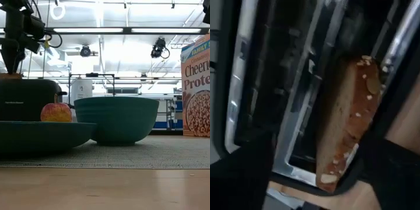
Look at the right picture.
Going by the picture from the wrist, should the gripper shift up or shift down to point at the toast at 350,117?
Up.

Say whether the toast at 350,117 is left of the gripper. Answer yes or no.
No.

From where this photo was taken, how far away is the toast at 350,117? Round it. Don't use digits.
Four inches.

